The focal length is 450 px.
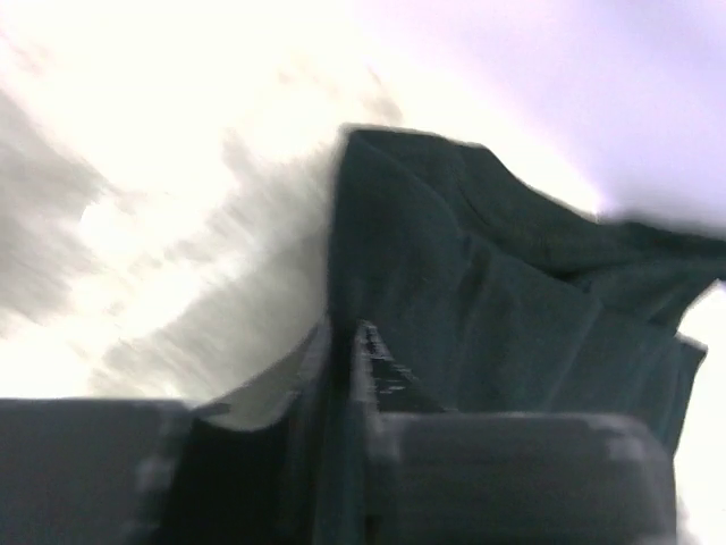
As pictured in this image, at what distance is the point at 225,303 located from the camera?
0.547 ft

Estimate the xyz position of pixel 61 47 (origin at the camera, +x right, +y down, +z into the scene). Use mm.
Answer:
(-94, -72, 138)

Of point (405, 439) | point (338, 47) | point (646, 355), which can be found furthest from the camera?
point (646, 355)

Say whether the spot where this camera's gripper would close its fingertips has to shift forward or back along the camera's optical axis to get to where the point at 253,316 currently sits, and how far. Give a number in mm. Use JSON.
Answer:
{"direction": "forward", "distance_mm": 22}

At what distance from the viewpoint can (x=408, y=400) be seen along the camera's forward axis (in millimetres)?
82

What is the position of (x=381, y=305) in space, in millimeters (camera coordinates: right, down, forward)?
(9, 13, 186)

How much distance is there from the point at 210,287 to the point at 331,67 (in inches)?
3.83

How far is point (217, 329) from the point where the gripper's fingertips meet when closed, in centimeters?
5.1

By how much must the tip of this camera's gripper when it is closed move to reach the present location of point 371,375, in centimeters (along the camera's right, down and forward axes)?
(0.8, 0.4, -5.5)

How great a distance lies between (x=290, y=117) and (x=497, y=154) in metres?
0.100

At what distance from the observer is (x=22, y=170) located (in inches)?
5.41

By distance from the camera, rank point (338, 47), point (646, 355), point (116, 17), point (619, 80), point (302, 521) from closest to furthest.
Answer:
point (302, 521) → point (116, 17) → point (338, 47) → point (619, 80) → point (646, 355)

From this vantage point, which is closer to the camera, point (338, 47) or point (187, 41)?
point (187, 41)

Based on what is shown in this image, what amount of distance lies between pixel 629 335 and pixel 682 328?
0.052m

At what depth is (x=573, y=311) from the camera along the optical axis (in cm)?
23.5

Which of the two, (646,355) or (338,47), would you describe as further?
(646,355)

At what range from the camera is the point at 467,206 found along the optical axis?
7.93 inches

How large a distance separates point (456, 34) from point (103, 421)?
207 mm

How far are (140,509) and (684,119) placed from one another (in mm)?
327

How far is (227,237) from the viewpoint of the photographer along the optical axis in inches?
6.49

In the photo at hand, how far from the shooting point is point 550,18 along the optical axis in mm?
212

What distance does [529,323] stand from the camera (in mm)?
222

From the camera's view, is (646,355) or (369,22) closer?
(369,22)

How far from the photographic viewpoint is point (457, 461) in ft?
0.103

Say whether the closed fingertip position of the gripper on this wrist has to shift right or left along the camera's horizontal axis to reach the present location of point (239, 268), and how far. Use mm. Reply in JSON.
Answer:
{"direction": "left", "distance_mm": 40}

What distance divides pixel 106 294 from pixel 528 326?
0.187 meters

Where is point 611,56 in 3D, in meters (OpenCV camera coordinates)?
(0.132, -0.115, 0.231)
